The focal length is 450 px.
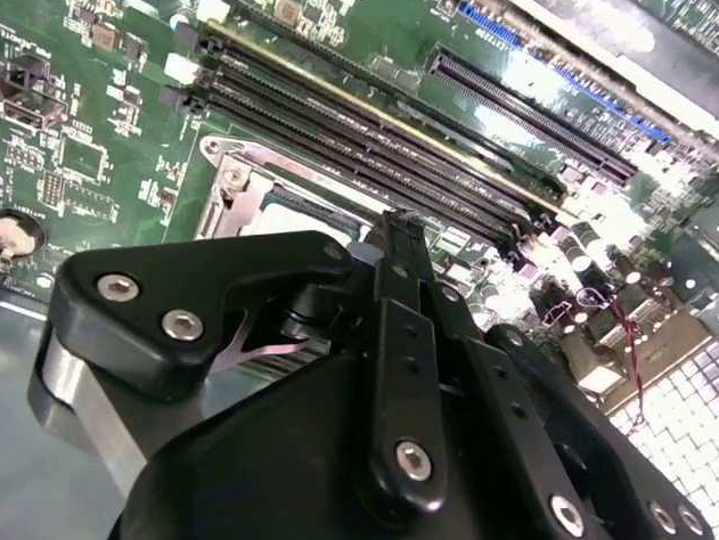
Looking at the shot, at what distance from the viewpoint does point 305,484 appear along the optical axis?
0.062 meters

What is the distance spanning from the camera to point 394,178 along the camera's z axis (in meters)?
0.181

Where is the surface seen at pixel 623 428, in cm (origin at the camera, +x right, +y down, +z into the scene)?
(12.1, 7.3, 20.4)

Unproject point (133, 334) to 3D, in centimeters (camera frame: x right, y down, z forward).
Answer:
(-3.4, 1.0, 6.7)

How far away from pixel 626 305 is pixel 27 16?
0.262m

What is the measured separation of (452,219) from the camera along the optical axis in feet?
0.614

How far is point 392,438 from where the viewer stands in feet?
0.214

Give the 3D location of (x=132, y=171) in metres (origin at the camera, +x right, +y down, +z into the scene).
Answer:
(-0.092, -0.040, 0.182)

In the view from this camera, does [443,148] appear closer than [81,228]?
Yes

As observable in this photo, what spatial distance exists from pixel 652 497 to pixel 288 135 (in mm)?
148

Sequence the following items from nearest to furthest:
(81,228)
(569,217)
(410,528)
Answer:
(410,528) < (569,217) < (81,228)

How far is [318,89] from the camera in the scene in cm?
15.8

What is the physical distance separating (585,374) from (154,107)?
0.217m

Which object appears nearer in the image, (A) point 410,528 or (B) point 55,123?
(A) point 410,528

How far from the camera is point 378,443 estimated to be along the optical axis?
0.064 meters

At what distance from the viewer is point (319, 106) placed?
0.532 ft

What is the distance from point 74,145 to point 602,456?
203 mm

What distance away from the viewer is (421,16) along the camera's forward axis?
148mm

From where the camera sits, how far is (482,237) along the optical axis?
0.191m

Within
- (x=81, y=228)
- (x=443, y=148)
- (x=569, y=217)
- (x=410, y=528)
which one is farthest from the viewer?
(x=81, y=228)

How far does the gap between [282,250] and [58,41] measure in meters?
0.124

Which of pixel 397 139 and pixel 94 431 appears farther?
pixel 397 139

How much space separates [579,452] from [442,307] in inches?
1.76
